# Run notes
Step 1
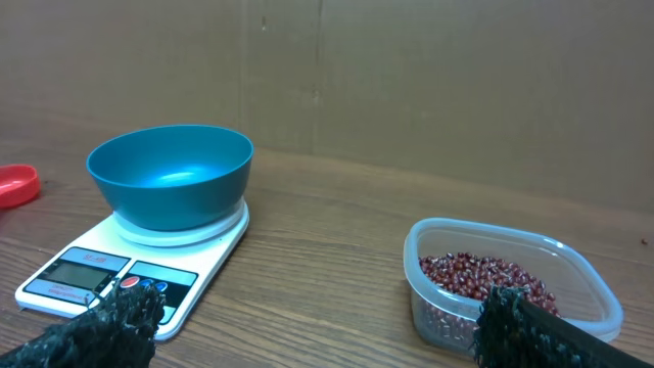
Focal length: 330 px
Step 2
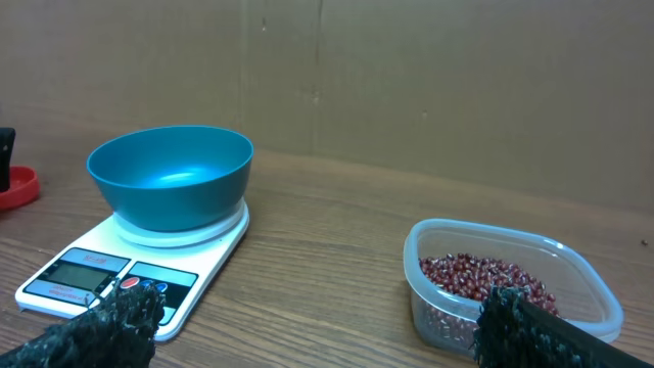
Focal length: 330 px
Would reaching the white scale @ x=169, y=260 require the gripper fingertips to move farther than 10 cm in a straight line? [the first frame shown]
Yes
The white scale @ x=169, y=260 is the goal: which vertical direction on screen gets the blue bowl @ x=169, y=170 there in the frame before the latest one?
Down
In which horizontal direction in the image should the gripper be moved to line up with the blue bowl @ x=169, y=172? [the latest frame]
Left
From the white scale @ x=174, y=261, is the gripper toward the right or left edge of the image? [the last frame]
Right
